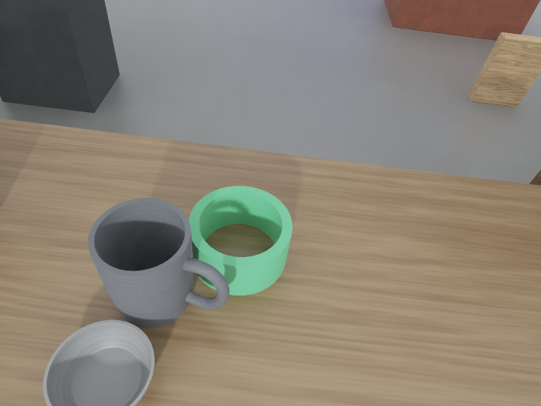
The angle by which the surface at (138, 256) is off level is 86 deg.
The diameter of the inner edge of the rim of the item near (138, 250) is 64 millimeters.
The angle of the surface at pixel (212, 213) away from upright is 0 deg.
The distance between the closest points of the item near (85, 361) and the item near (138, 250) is 7 millimeters.
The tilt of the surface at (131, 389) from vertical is 89 deg.
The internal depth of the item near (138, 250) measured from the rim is 87 millimeters.
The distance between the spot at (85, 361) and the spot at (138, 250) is 96 millimeters.
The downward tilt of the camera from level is 47 deg.
